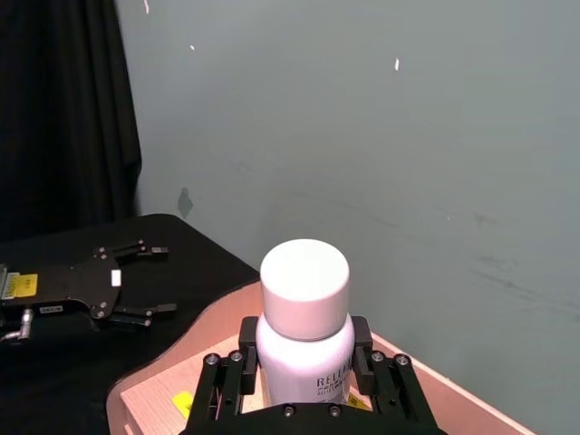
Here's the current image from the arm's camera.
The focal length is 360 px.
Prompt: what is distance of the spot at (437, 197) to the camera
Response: Roughly 39.7 centimetres

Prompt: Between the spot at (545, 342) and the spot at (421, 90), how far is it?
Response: Roughly 28.5 centimetres

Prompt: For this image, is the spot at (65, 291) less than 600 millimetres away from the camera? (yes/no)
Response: Yes

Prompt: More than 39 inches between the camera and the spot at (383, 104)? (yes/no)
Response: No

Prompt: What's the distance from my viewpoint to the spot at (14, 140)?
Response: Roughly 82.6 centimetres

